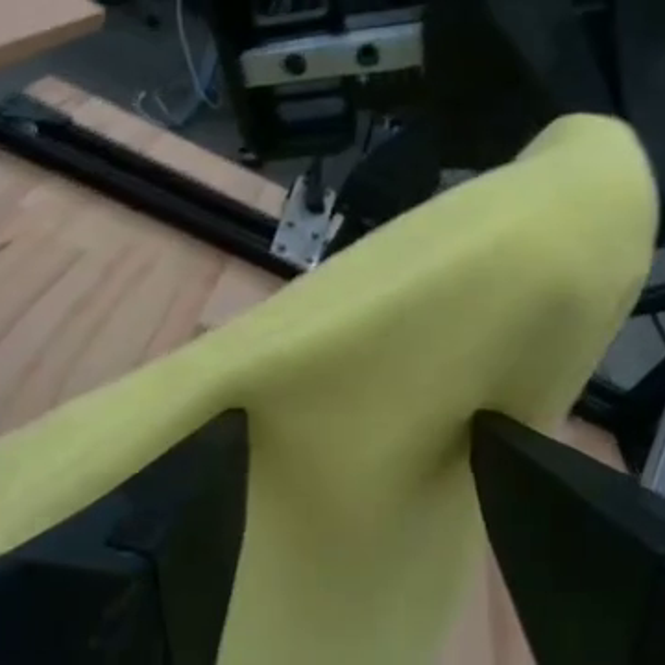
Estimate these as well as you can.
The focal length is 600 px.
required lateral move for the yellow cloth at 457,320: Right.
